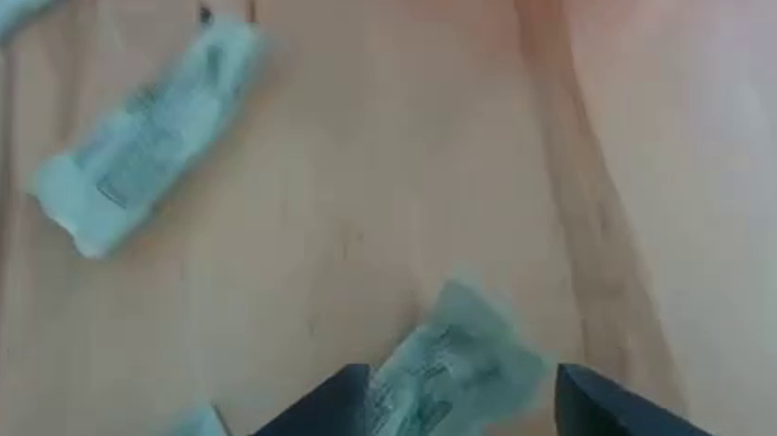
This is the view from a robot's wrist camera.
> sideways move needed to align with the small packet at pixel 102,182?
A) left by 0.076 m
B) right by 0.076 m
A)
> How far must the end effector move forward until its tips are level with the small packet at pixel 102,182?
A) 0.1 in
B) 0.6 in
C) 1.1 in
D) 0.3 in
C)
